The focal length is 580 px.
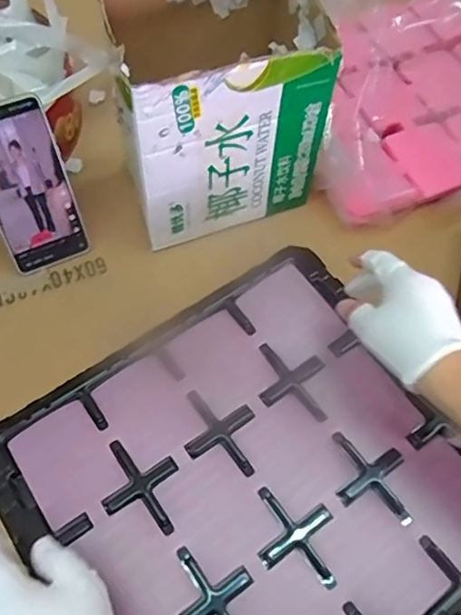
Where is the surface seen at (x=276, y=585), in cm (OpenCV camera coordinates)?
(3.6, 21.5, 45.0)

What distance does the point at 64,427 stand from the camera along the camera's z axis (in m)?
0.501

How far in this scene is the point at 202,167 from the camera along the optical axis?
0.524m

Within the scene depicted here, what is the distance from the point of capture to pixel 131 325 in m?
0.591

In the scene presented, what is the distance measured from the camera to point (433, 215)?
636 millimetres

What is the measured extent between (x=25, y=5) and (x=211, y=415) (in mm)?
531

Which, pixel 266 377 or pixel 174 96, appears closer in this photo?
pixel 174 96

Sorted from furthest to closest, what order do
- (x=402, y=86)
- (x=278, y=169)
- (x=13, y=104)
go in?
(x=402, y=86)
(x=278, y=169)
(x=13, y=104)

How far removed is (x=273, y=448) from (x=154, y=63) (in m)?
0.382

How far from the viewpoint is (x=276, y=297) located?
1.866 ft

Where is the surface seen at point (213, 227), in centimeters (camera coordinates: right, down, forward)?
(-1.8, -8.4, 60.3)

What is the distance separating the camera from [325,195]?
613mm

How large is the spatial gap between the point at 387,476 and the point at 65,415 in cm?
28.2

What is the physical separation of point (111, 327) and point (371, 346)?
265 mm

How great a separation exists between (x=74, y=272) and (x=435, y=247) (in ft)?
1.273

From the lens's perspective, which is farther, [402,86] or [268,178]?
[402,86]

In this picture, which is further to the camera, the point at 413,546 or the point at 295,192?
the point at 295,192

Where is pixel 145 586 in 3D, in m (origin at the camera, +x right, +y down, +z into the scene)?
(-0.065, 0.213, 0.443)

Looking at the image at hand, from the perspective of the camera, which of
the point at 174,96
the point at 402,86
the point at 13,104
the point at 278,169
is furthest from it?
the point at 402,86

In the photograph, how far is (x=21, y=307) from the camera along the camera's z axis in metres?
0.563

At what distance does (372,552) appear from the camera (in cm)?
46.4

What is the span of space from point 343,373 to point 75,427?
247 millimetres

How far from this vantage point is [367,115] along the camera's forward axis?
665 mm
